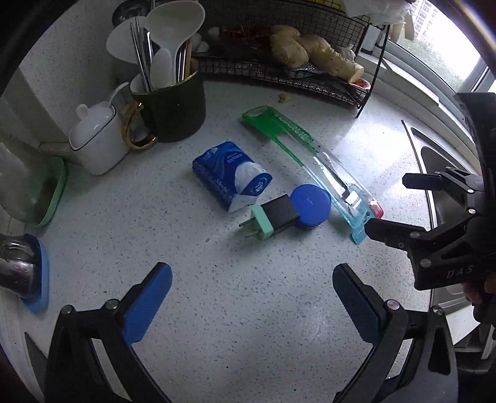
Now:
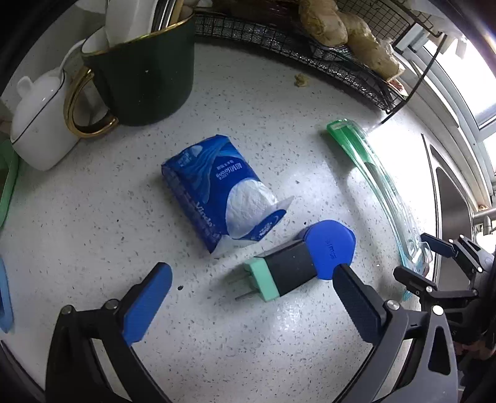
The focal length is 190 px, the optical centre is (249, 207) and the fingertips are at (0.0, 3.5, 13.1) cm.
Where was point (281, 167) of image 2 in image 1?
[272, 158]
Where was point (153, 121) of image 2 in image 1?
[182, 138]
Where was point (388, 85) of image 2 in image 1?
[351, 85]
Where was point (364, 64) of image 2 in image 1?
[330, 74]
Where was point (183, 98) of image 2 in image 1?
[201, 122]
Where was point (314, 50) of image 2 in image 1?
[288, 73]
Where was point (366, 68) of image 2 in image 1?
[332, 76]
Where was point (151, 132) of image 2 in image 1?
[182, 145]
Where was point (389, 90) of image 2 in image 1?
[354, 89]
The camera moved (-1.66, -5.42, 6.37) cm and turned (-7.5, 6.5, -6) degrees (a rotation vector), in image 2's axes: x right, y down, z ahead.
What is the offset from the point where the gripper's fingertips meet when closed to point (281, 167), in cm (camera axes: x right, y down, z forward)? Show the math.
Match in image 1: (272, 158)
Lens distortion: small
Corrected for the turn = (272, 158) rotated by (7.5, -6.5, 6) degrees = (257, 133)
Parallax in y = 133 - 167 = -34 px
Pixels from centre = 133 - 207 = -74 px
Depth = (focal length * move down - pixels from centre * move ahead) / parallax = (190 * (-5.42) - (-74) * 6.37) / (-34) = (-1029.8 - (-471.38)) / (-34) = -558.42 / (-34) = 16.4 cm
Right of the camera ~ 2.8 cm
Down from the camera ~ -3.6 cm
Offset = (right, down, depth) - fingertips = (2.8, -3.6, 16.4) - (0.0, 3.5, 13.1) = (2.8, -7.1, 3.3) cm
Between the fingers? no
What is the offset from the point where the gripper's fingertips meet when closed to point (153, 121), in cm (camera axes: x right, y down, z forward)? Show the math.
Match in image 1: (182, 138)
Lens distortion: too large to triangulate
Estimated depth ~ 13.9 cm
Right of the camera ~ -8.5 cm
Down from the camera ~ -7.6 cm
Offset = (right, down, depth) - fingertips = (-8.5, -7.6, 13.9) - (0.0, 3.5, 13.1) = (-8.5, -11.1, 0.8) cm
Between the fingers? no
